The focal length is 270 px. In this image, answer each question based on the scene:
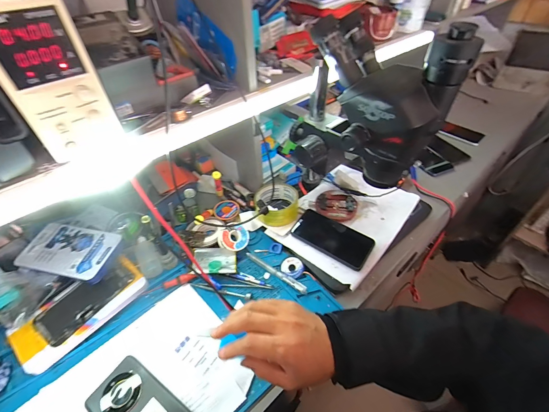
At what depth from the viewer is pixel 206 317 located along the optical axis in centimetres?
44.9

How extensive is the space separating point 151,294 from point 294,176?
41.8 cm

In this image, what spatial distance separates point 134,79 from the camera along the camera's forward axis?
14.32 inches

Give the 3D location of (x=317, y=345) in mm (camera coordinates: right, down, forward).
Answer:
(46, 150, 292)

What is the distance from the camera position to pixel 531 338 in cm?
30.0

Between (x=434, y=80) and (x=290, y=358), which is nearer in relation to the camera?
(x=290, y=358)

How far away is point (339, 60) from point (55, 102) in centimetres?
35.2

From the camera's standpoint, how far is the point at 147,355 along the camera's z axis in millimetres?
404

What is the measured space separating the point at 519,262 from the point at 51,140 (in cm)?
183.0

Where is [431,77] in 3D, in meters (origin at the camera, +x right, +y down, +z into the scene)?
(0.193, -0.159, 0.333)

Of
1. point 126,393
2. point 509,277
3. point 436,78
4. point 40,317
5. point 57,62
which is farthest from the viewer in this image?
point 509,277

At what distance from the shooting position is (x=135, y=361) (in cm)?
39.7

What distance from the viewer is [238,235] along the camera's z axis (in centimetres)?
52.8

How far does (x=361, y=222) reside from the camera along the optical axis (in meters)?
0.559

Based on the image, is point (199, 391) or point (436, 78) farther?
point (199, 391)

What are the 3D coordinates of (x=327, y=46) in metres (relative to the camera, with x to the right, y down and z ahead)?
(0.074, -0.226, 0.383)

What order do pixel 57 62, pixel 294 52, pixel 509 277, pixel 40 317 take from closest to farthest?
pixel 57 62
pixel 40 317
pixel 294 52
pixel 509 277

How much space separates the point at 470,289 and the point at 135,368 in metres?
1.489

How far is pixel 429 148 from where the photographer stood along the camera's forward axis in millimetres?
752

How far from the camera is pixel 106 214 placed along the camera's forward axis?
541 millimetres

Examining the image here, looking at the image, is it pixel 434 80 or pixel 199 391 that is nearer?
pixel 434 80

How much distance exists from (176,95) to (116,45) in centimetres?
9.6

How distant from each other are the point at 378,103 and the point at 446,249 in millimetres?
1560
